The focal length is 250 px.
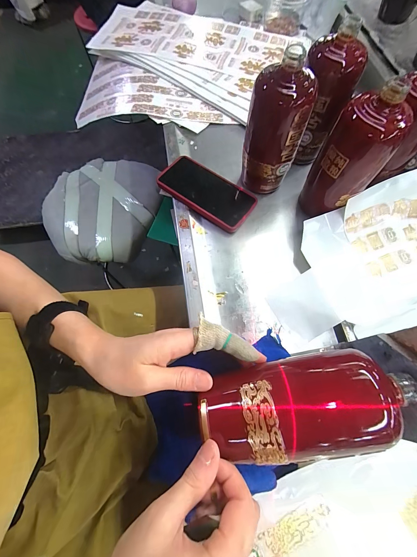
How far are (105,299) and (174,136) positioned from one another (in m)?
0.347

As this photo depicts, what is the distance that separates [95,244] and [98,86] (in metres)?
0.385

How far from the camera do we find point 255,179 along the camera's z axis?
16.23 inches

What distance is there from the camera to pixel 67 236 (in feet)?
2.424

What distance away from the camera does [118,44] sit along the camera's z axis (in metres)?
0.611

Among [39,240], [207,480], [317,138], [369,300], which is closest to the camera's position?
[207,480]

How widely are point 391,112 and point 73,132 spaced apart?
1.592 metres

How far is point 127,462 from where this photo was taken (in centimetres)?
37.4

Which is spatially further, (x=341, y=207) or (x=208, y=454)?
(x=341, y=207)

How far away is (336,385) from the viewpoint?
22.2cm

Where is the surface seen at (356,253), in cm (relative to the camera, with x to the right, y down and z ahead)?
(22.9, -3.8, 38.8)

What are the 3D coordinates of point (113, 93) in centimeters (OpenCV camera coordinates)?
(-21.3, -41.5, 55.9)

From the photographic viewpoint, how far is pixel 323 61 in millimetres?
351

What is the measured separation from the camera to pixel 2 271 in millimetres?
298

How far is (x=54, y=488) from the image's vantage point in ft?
1.007

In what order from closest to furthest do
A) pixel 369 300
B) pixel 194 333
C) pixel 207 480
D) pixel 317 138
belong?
pixel 207 480
pixel 194 333
pixel 369 300
pixel 317 138

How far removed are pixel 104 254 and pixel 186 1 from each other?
28.16 inches

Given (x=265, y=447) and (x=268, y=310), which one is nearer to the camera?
(x=265, y=447)

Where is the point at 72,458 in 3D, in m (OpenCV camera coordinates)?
(-0.179, 0.237, 0.329)

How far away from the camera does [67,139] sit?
1393 millimetres

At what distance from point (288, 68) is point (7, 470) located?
1.576ft

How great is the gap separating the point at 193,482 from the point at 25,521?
271 mm

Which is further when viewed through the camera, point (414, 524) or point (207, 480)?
point (414, 524)
